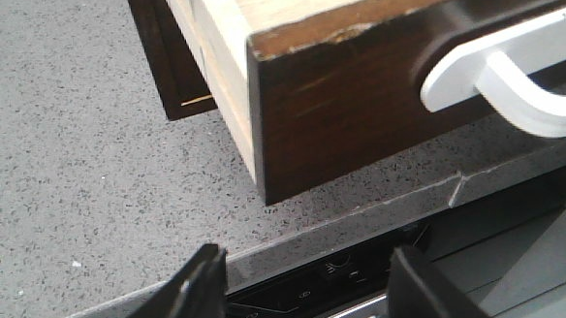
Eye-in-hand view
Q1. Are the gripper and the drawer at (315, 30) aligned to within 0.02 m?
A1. No

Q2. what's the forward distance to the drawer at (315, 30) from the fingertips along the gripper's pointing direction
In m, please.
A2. 0.029 m

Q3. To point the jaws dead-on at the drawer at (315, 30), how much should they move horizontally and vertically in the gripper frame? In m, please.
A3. 0.002 m to the right / 0.055 m up

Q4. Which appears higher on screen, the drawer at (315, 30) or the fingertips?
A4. The drawer at (315, 30)

